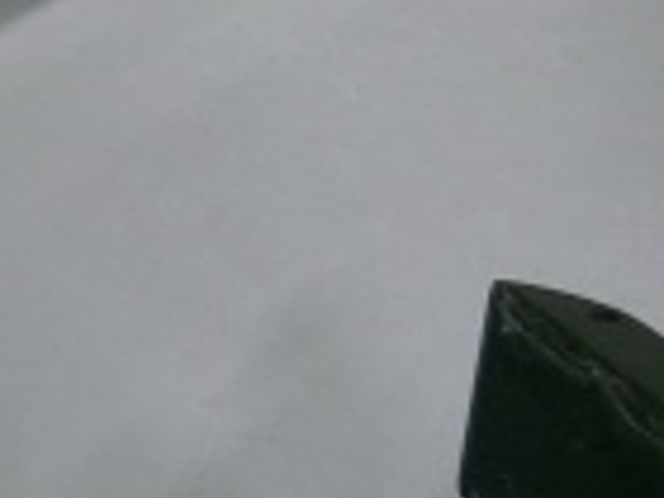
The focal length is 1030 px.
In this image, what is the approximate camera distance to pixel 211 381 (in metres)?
0.132

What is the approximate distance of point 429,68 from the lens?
17.6 centimetres

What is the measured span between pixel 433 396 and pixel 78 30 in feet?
0.256

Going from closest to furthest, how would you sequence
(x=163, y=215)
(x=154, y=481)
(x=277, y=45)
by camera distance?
(x=154, y=481) < (x=163, y=215) < (x=277, y=45)

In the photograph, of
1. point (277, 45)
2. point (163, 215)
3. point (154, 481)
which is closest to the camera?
point (154, 481)

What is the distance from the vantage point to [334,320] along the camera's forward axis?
0.143 meters

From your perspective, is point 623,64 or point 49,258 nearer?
point 49,258

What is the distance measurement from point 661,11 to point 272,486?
11.6cm

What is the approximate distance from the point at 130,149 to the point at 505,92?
0.062 metres

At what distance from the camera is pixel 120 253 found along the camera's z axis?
0.139 m

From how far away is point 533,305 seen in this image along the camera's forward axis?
0.104m

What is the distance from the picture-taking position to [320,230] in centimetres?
15.1

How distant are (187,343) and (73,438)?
0.021 meters

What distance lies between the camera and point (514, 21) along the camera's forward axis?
18.8cm

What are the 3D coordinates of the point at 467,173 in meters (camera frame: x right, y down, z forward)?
(0.019, -0.011, 0.165)

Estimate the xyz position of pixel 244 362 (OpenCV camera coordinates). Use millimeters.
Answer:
(-11, 15, 135)

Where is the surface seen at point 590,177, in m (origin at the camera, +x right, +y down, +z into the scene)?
(0.037, -0.010, 0.171)

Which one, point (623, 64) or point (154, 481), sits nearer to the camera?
point (154, 481)

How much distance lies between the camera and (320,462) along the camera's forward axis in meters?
0.129

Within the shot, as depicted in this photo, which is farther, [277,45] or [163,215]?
[277,45]

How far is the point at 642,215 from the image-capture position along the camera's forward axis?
6.65 inches

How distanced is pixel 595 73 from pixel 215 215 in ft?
0.235
